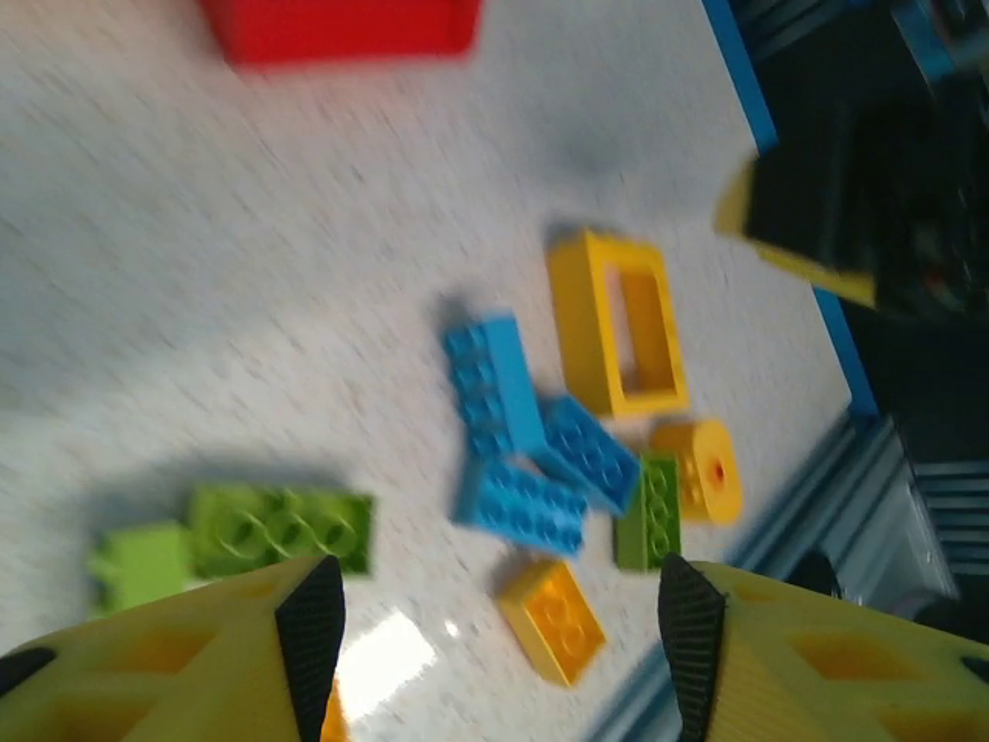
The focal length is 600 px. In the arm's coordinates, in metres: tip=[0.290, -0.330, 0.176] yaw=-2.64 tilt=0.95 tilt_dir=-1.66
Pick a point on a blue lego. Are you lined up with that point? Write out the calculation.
Blue lego: pixel (499, 408)
Where the gripper would land, going straight down: (246, 558)
Offset right in the picture ≈ 0.097 m
Offset up in the picture ≈ 0.062 m
Picture right, in the arm's axes = (cos(yaw), sin(yaw)) = (cos(-2.64), sin(-2.64)) = (-0.877, -0.481)
Picture up, in the arm's axes = (-sin(yaw), cos(yaw)) = (0.481, -0.877)
Move = offset right × picture right + offset up × picture up = 0.097 × (-0.877, -0.481) + 0.062 × (0.481, -0.877) = (-0.055, -0.101) m
Goal = tip + move = (0.290, -0.330) + (-0.055, -0.101) = (0.235, -0.431) m
Length of the move = √((-0.055)² + (-0.101)²) = 0.115 m
Lined up (within 0.02 m)? 0.115 ≥ 0.02, so no
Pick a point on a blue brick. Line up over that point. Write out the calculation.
Blue brick: pixel (581, 456)
Where the gripper would land, going straight down: (246, 558)
Offset right in the picture ≈ 0.154 m
Offset up in the picture ≈ 0.047 m
Picture right, in the arm's axes = (cos(yaw), sin(yaw)) = (cos(-2.64), sin(-2.64)) = (-0.877, -0.481)
Picture up, in the arm's axes = (-sin(yaw), cos(yaw)) = (0.481, -0.877)
Move = offset right × picture right + offset up × picture up = 0.154 × (-0.877, -0.481) + 0.047 × (0.481, -0.877) = (-0.112, -0.115) m
Goal = tip + move = (0.290, -0.330) + (-0.112, -0.115) = (0.178, -0.445) m
Length of the move = √((-0.112)² + (-0.115)²) = 0.161 m
Lined up to begin with (within 0.02 m)? 0.161 ≥ 0.02, so no
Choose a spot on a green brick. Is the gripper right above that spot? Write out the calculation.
Green brick: pixel (646, 534)
Where the gripper would land, going straight down: (246, 558)
Offset right in the picture ≈ 0.208 m
Offset up in the picture ≈ 0.010 m
Picture right, in the arm's axes = (cos(yaw), sin(yaw)) = (cos(-2.64), sin(-2.64)) = (-0.877, -0.481)
Picture up, in the arm's axes = (-sin(yaw), cos(yaw)) = (0.481, -0.877)
Move = offset right × picture right + offset up × picture up = 0.208 × (-0.877, -0.481) + 0.010 × (0.481, -0.877) = (-0.178, -0.109) m
Goal = tip + move = (0.290, -0.330) + (-0.178, -0.109) = (0.112, -0.439) m
Length of the move = √((-0.178)² + (-0.109)²) = 0.209 m
Lined up (within 0.02 m)? 0.209 ≥ 0.02, so no
